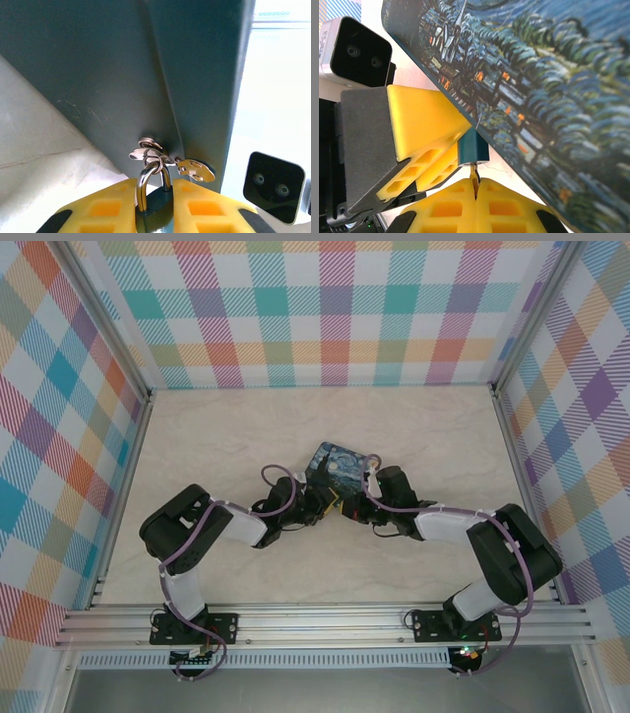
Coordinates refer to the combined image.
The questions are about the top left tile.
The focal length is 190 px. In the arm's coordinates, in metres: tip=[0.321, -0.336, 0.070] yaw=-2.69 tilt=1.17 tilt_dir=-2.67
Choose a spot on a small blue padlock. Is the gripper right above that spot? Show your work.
Small blue padlock: pixel (158, 206)
Spot straight below the gripper: (75, 164)
Offset right in the picture ≈ -0.012 m, ignoring height (the point only appears right of the landing spot because of the viewpoint)
Offset up in the picture ≈ 0.005 m, ignoring height (the point only appears below the landing spot because of the viewpoint)
Picture right, in the arm's axes = (cos(yaw), sin(yaw)) = (cos(-2.69), sin(-2.69)) = (-0.900, -0.436)
Picture up, in the arm's axes = (-sin(yaw), cos(yaw)) = (0.436, -0.900)
Move = offset right * picture right + offset up * picture up = -0.012 * (-0.900, -0.436) + 0.005 * (0.436, -0.900) = (0.013, 0.001) m
Goal = tip + move = (0.321, -0.336) + (0.013, 0.001) = (0.334, -0.335) m
Distance to move = sqrt(0.013^2 + 0.001^2) = 0.013 m
Lined up (within 0.02 m)? 0.013 < 0.02, so yes
